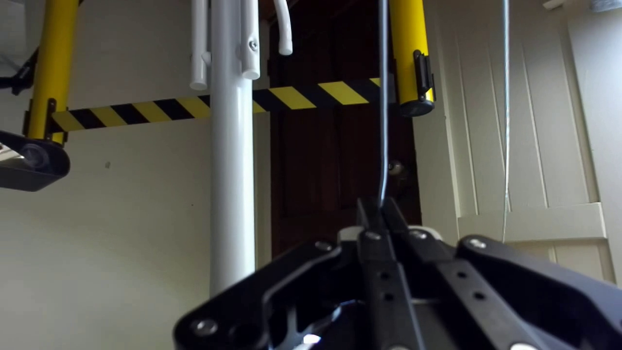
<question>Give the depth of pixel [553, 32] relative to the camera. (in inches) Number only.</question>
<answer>36.0</answer>
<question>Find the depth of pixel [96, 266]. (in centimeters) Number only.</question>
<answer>143.2</answer>
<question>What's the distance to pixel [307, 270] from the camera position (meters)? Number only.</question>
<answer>0.107</answer>
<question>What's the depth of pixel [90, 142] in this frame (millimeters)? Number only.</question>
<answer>1510</answer>
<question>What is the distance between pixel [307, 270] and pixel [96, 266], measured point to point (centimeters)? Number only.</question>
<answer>161.8</answer>
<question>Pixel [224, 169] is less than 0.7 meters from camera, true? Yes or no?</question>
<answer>Yes</answer>
